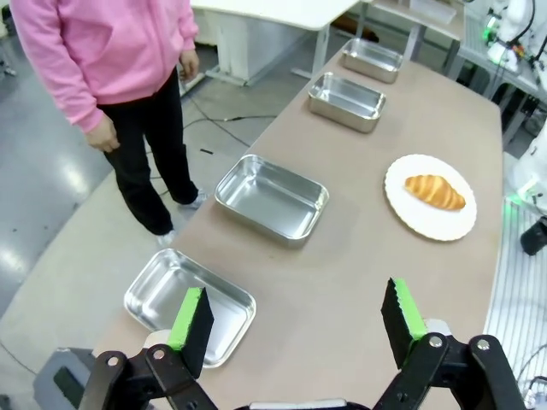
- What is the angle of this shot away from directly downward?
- 34°
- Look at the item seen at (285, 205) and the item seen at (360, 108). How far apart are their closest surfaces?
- 221 mm
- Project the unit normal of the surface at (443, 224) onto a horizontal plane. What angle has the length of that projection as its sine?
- 8°
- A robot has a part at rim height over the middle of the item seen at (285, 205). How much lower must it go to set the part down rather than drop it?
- 52 mm
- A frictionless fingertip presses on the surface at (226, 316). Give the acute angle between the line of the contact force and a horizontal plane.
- 88°
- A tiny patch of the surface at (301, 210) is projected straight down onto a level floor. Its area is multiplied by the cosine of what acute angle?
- 1°
